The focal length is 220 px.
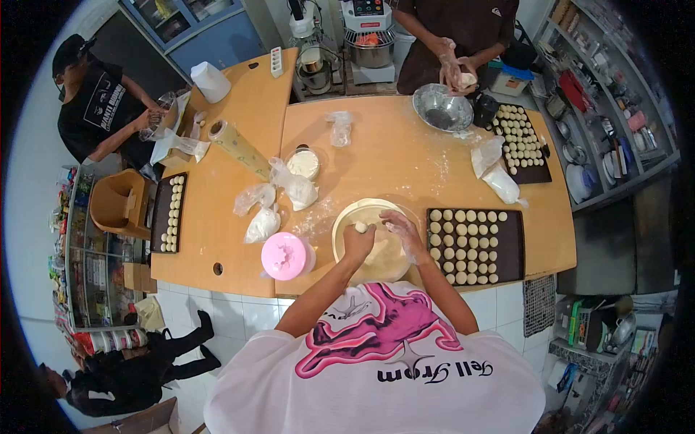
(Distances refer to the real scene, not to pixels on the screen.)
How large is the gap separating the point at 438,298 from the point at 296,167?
1.871 ft

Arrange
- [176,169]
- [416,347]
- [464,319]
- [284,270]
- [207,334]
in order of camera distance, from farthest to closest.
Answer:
[207,334], [176,169], [284,270], [464,319], [416,347]

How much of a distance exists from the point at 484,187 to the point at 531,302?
4.092 feet

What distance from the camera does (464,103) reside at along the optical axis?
0.640m

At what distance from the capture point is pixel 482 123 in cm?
67.0

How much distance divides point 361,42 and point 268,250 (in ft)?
4.623

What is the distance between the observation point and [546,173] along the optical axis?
0.589 m

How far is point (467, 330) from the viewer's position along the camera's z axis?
0.349 meters

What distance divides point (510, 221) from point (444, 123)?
1.356 ft

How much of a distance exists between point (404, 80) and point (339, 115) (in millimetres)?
290

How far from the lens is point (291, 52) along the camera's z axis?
879 millimetres

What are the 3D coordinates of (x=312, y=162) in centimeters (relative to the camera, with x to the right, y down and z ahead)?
(-11.6, -18.2, 70.0)

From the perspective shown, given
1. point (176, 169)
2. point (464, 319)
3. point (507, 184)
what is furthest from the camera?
point (176, 169)

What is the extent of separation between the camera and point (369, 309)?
12.98 inches

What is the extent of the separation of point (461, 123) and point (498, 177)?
0.745 ft

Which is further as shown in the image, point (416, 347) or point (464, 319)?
point (464, 319)

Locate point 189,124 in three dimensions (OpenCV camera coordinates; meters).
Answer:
(-0.798, -0.473, 0.836)

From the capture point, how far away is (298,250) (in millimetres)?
525

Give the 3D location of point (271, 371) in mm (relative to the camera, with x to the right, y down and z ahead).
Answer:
(-87, 174, 199)

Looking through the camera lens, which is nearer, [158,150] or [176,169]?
[158,150]

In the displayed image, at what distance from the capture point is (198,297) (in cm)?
141.5

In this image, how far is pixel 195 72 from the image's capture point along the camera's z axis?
2.312 feet

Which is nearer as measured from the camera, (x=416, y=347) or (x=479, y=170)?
(x=416, y=347)
